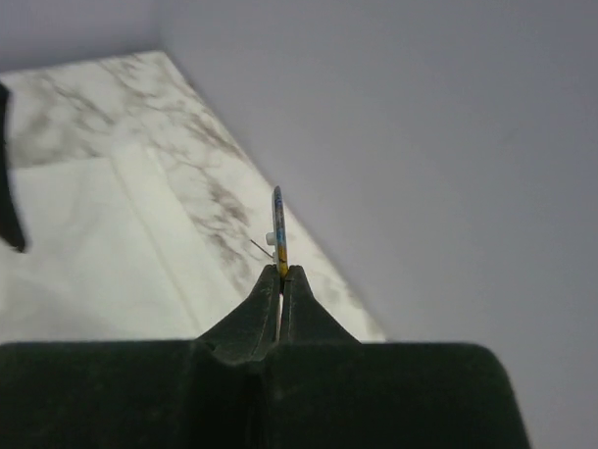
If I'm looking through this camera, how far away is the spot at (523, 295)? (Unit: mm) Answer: ~364mm
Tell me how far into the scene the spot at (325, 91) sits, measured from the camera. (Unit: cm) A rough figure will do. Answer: ~47cm
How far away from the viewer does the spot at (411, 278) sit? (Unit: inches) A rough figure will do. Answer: ~19in
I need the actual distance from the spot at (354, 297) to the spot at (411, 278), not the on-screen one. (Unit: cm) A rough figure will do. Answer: ~12cm
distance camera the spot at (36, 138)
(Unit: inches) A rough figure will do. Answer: ~23in
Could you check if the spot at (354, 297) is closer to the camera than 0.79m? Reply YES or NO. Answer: YES
